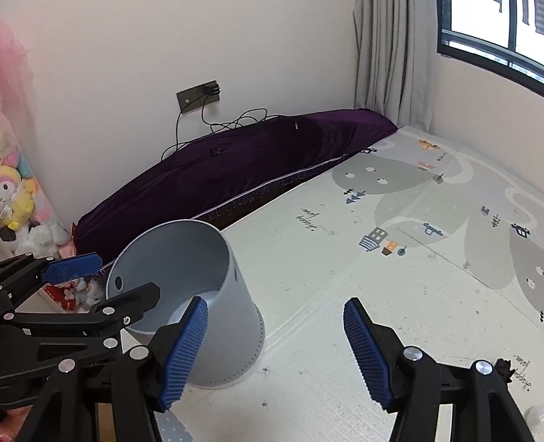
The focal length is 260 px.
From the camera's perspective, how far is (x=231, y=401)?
1.463 feet

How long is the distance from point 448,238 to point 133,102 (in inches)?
44.94

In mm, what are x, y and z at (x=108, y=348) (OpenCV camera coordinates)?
(-70, 53, 85)

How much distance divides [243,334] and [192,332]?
34.9 cm

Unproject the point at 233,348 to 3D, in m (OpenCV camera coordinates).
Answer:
(-0.065, 0.213, 0.398)

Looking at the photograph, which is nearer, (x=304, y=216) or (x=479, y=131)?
(x=304, y=216)

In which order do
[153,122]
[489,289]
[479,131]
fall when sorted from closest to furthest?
[489,289] → [153,122] → [479,131]

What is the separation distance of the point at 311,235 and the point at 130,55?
2.845ft

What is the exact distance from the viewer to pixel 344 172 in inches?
39.78

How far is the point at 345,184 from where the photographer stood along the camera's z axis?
941mm

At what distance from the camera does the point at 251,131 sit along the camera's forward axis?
3.210ft

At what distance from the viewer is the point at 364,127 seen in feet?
3.661

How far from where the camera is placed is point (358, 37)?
117.0 cm

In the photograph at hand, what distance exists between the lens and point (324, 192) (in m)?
0.911

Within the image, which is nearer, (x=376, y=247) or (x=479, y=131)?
(x=376, y=247)

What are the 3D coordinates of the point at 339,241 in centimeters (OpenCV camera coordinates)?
(19.2, 5.7, 73.2)

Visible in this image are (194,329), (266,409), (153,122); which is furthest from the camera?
(153,122)

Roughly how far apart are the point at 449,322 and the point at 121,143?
115.1cm

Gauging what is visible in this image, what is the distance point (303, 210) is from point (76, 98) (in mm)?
876

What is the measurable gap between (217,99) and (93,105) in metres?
0.483

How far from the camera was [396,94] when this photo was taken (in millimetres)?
1197

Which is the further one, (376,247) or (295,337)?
(376,247)

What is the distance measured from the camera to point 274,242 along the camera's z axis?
2.505 feet
